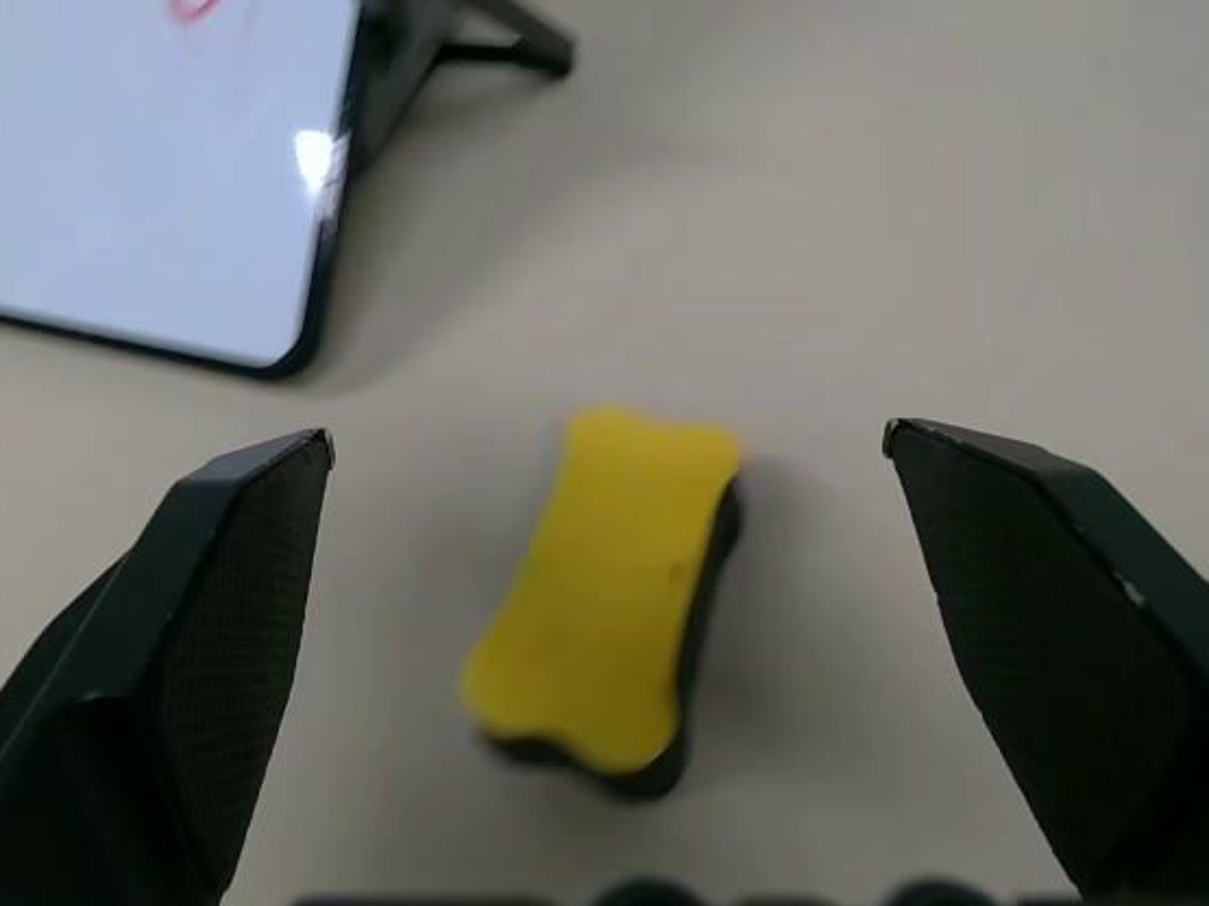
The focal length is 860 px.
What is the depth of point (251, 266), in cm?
21.2
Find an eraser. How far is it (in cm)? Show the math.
Location: (608, 602)
Endpoints: (562, 764), (645, 419)
Size in pixels = sqrt((645 - 562)^2 + (764 - 419)^2) = 355 px
True size: about 6.3 cm
Depth = focal length * true size / size in pixels = 860 * 6.3 / 355 = 15.3 cm
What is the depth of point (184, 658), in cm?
6.3
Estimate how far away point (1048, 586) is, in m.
0.07
